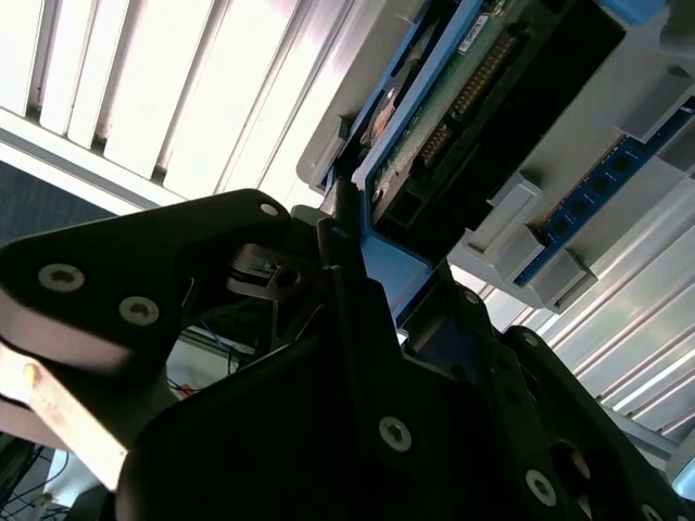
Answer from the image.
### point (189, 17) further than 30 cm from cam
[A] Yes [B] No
B

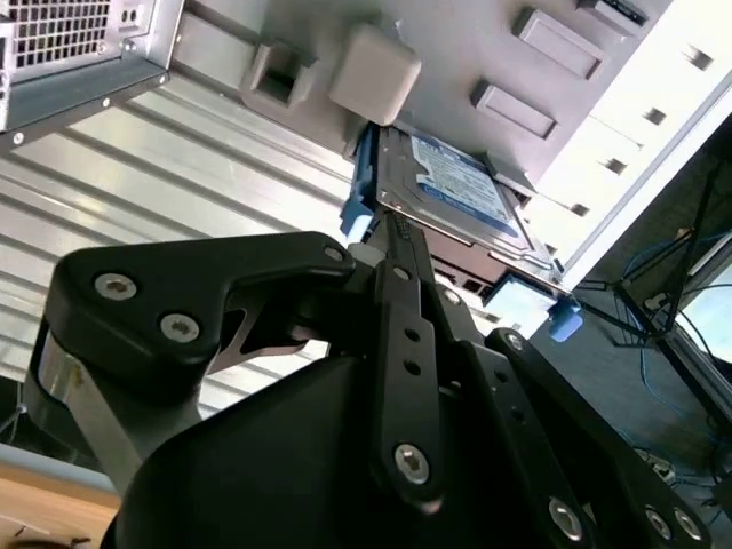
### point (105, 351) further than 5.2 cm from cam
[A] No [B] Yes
B

